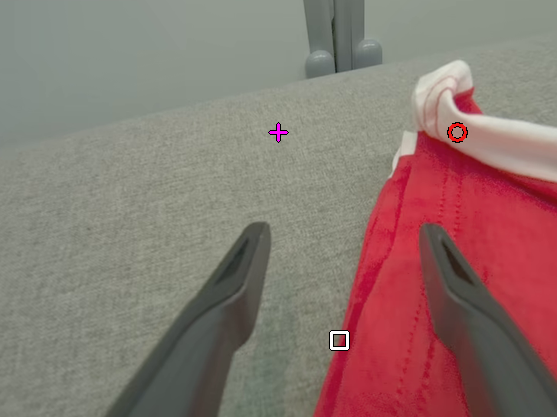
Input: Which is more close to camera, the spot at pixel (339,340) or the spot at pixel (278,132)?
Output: spot at pixel (339,340)
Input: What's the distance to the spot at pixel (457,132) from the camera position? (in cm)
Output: 11.6
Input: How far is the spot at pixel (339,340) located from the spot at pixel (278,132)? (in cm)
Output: 10.7
